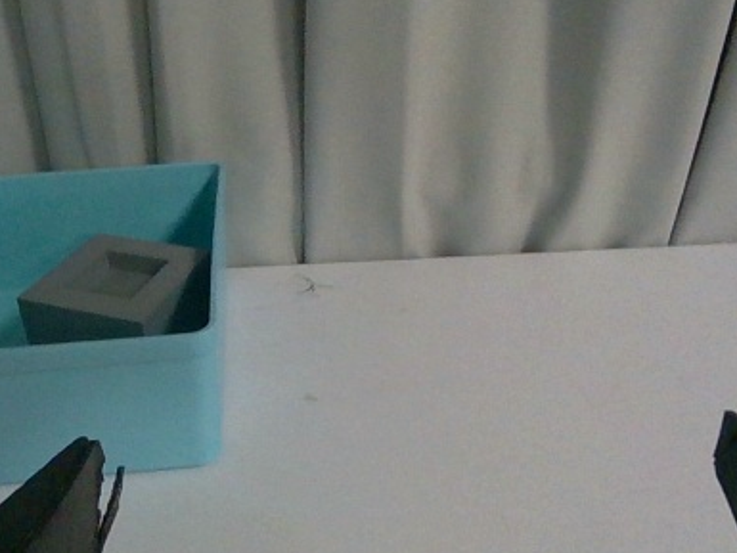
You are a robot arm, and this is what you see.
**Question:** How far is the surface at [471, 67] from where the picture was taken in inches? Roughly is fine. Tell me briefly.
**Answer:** The surface at [471, 67] has a depth from the camera of 23 inches.

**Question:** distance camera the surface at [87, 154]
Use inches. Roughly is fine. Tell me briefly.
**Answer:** The surface at [87, 154] lies at roughly 23 inches from the camera.

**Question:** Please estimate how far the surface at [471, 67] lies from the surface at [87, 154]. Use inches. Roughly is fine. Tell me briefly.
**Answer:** Measured in 3D, the distance from the surface at [471, 67] to the surface at [87, 154] is 12 inches.

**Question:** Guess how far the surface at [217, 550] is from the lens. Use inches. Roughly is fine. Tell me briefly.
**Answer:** The range from the camera to the surface at [217, 550] is 16 inches.

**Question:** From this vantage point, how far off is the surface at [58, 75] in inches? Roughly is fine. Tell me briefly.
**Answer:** Seen from the camera, the surface at [58, 75] lies at a depth of 21 inches.

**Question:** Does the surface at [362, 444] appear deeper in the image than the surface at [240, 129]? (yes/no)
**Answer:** no

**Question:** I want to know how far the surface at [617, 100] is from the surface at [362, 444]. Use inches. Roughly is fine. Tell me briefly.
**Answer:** The real-world distance between the surface at [617, 100] and the surface at [362, 444] is approximately 13 inches.

